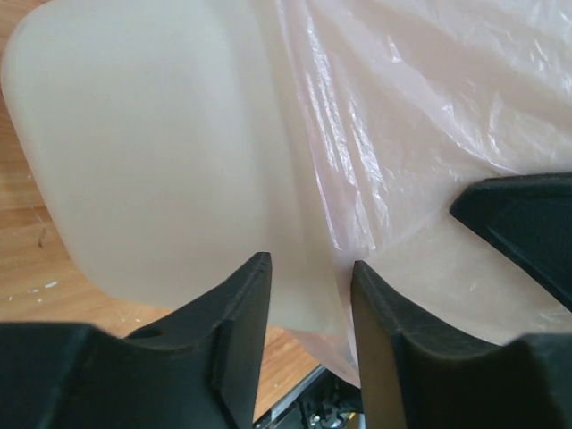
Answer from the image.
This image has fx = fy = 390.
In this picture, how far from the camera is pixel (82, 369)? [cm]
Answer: ~3.5 cm.
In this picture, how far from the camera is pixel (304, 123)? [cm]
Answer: ~14.0 cm.
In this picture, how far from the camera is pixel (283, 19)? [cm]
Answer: ~13.4 cm.
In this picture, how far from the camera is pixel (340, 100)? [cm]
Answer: ~13.3 cm.
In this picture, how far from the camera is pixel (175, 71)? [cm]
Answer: ~15.3 cm.
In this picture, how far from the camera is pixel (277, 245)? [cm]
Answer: ~16.0 cm.
